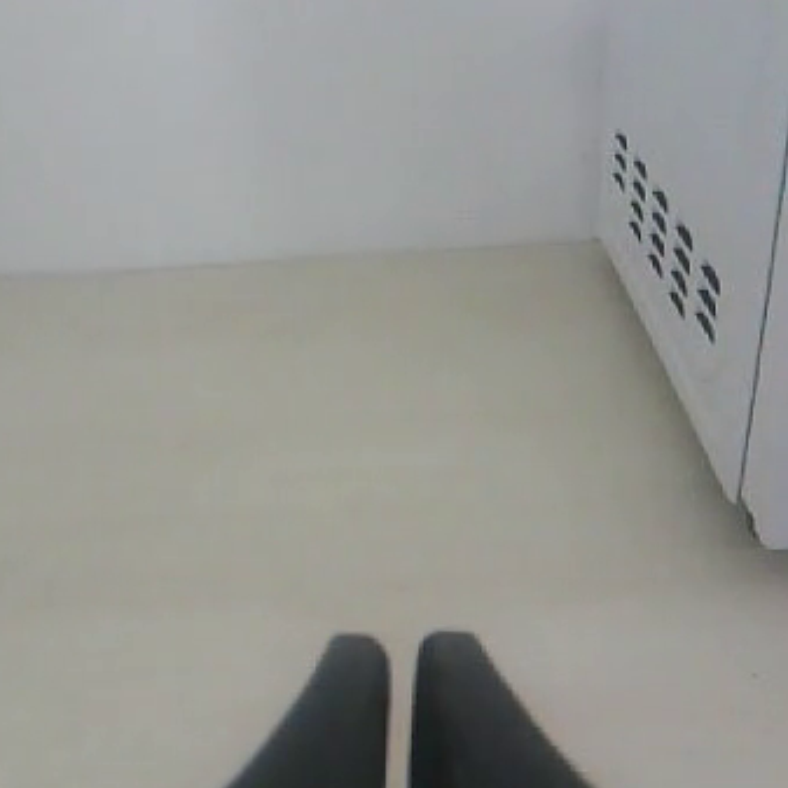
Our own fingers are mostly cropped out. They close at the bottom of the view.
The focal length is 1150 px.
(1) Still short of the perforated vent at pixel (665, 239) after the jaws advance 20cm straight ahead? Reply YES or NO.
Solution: YES
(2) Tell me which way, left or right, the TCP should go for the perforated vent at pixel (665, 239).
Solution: It's right for the perforated vent at pixel (665, 239).
